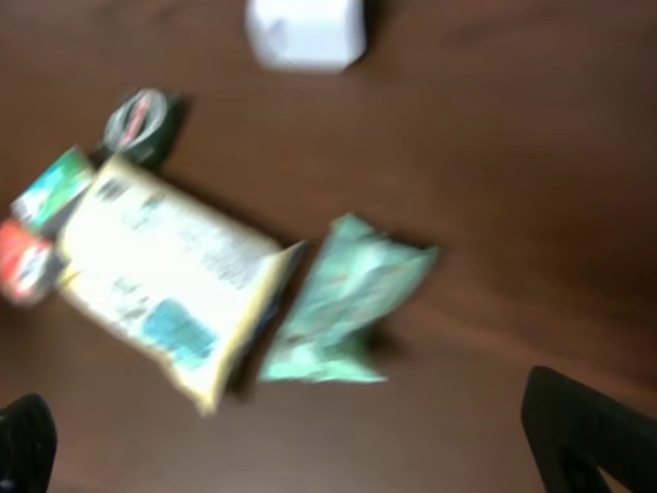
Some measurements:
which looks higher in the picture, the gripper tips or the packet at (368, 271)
the packet at (368, 271)

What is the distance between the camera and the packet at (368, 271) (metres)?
0.292

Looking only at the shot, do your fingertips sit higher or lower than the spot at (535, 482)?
higher

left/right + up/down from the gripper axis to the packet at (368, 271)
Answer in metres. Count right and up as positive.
0.058, -0.060

